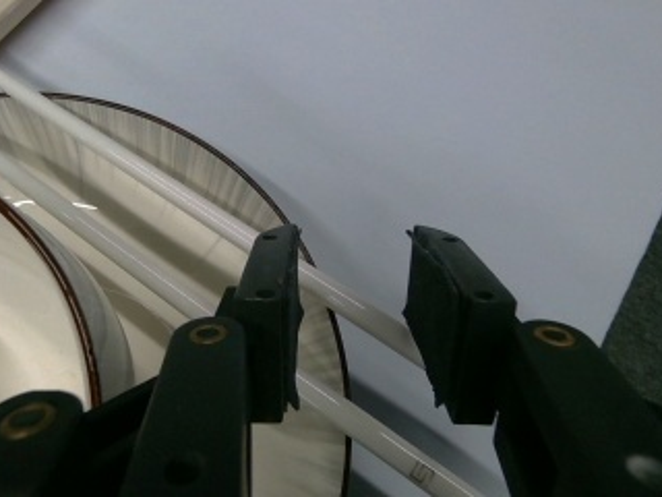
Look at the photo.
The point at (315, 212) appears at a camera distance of 16.4 cm.
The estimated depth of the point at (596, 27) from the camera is 19.9 cm.
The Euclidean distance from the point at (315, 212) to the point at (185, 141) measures 5.3 cm.
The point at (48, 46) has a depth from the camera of 16.8 cm.
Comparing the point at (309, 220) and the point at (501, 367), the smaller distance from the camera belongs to the point at (501, 367).
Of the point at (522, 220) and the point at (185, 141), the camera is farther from the point at (522, 220).
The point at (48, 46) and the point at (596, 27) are 22.8 cm apart.
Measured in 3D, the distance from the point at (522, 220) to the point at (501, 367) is 10.8 cm.
